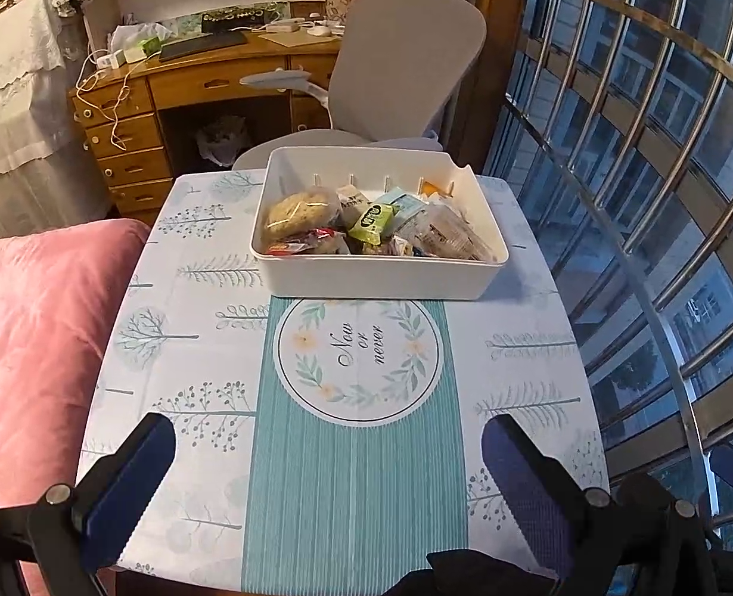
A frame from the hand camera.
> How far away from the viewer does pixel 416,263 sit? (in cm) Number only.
41.4
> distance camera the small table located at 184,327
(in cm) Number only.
42.9
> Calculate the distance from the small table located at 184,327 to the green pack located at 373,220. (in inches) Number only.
11.3
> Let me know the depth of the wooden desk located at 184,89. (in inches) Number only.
38.5
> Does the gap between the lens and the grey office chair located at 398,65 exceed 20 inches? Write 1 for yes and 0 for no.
1
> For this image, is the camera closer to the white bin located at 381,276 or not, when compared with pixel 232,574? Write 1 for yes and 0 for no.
0
